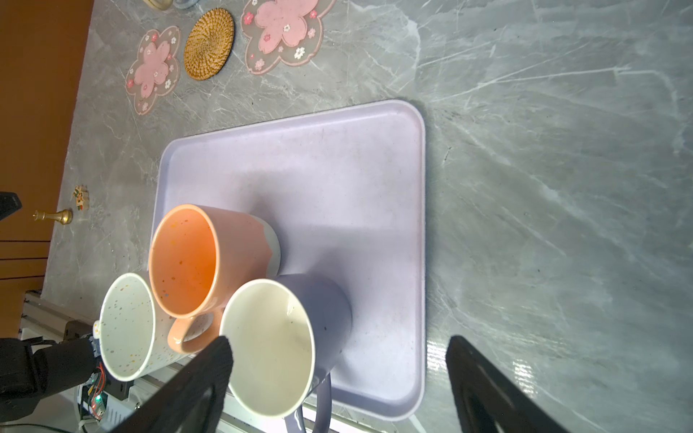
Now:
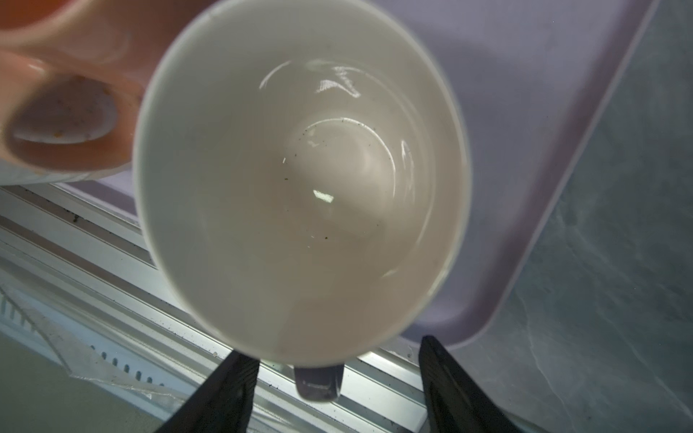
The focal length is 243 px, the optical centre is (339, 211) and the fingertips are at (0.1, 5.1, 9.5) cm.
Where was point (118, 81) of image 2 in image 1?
[213, 309]
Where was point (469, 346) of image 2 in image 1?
[404, 420]
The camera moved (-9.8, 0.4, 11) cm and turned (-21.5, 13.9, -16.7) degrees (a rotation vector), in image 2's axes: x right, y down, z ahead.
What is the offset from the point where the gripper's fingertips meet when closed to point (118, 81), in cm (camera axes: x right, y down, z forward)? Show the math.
In image 1: (213, 309)
Lens distortion: small, but non-square pixels can throw off triangulation
Depth ≈ 8.2 cm
Right of the camera ≈ -7.5 cm
Down from the camera ≈ -4.1 cm
Offset = (right, down, depth) - fingertips = (-7.5, -4.1, 8.2) - (0.1, 5.1, 9.5) = (-7.6, -9.2, -1.3) cm
Between the fingers? no
